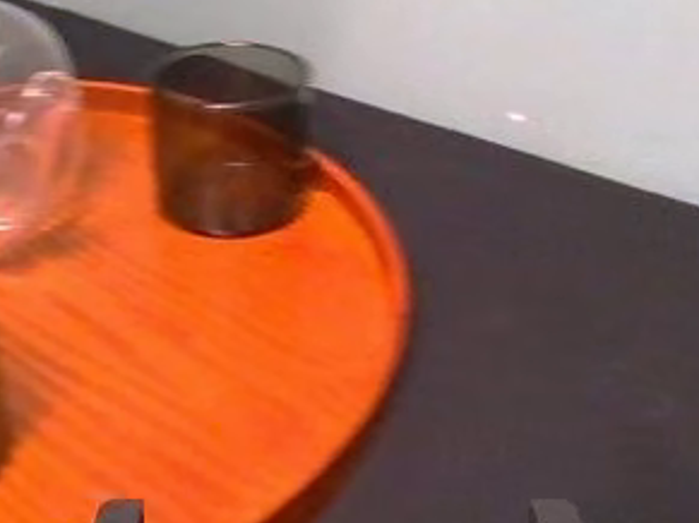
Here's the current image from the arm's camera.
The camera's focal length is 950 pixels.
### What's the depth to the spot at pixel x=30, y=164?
33.2 cm

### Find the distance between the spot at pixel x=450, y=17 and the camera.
48.3 cm

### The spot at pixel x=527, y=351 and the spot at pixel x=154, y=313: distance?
13.3 cm

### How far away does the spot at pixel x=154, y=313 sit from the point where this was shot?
33.9 cm

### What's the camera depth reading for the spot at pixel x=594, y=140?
46.7 cm

